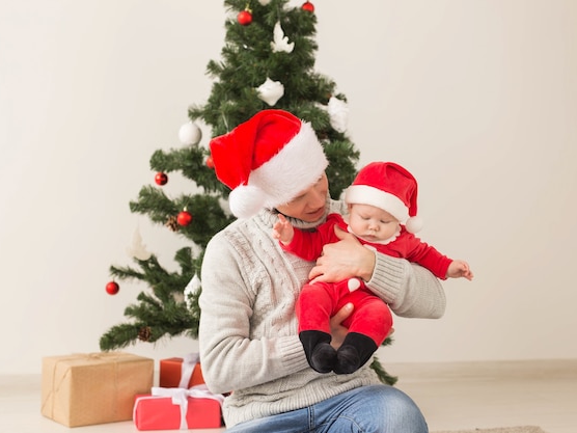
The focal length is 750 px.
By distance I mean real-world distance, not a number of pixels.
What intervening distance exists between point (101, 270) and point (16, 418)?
28.8 inches

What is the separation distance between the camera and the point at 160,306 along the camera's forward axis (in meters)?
2.82

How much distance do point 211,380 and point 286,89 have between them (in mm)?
1389

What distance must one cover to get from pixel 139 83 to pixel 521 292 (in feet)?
6.98

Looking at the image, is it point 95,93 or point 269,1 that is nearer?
point 269,1

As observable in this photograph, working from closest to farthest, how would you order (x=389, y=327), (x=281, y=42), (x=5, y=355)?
(x=389, y=327)
(x=281, y=42)
(x=5, y=355)

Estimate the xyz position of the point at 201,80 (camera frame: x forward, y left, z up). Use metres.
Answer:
(3.35, 0.39, 0.61)

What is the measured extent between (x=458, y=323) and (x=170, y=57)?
6.14 feet

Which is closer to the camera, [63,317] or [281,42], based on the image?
[281,42]

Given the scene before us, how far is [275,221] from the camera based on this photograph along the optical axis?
5.62ft

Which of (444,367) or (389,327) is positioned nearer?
(389,327)

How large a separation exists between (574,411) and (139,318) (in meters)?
1.77

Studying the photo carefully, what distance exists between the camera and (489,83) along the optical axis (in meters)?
3.74

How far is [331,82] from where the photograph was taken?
2721 mm

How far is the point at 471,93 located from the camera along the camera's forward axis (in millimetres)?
3717

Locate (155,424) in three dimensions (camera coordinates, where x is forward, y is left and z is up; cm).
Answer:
(262, 47, -72)

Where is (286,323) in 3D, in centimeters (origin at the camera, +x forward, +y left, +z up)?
(163, 0, -23)

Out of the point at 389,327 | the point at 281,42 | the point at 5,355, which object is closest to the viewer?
the point at 389,327

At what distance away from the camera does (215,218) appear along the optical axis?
8.87 ft

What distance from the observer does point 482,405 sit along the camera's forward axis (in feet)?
10.3

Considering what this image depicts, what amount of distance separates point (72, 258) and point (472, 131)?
6.56ft

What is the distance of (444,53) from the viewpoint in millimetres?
3683

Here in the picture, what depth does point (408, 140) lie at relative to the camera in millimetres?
3625
